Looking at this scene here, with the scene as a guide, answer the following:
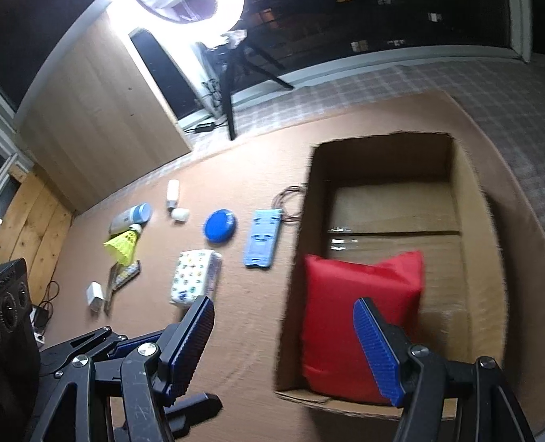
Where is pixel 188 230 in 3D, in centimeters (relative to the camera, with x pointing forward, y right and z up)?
(36.8, -12.9, -1.3)

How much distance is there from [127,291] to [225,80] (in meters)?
0.410

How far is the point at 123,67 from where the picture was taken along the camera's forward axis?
14.32 inches

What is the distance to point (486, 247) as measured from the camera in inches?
5.64

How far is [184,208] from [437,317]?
0.386 m

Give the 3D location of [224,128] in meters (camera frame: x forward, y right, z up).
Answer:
(0.506, -0.104, 0.199)

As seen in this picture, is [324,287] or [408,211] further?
[408,211]

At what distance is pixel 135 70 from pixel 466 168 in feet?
1.802

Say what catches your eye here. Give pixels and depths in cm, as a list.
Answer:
- red cloth bag (334, 320): 16.4 cm
- felt-like brown mat (240, 359): 22.7 cm
- cardboard box (479, 237): 15.6 cm
- round blue lid (220, 224): 32.6 cm
- pale blue plastic stand (263, 243): 28.7 cm
- yellow shuttlecock (122, 244): 36.9 cm

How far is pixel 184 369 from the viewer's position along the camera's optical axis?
0.074 meters

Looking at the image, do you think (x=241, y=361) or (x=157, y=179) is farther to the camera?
(x=157, y=179)

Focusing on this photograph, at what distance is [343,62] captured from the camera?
455 mm

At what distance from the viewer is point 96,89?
390 millimetres

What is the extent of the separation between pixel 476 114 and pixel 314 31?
1.166 feet

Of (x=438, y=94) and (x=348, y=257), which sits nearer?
(x=348, y=257)

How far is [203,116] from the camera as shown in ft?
1.856

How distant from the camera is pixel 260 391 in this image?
20.0cm

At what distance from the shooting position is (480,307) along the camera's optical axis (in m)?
0.138
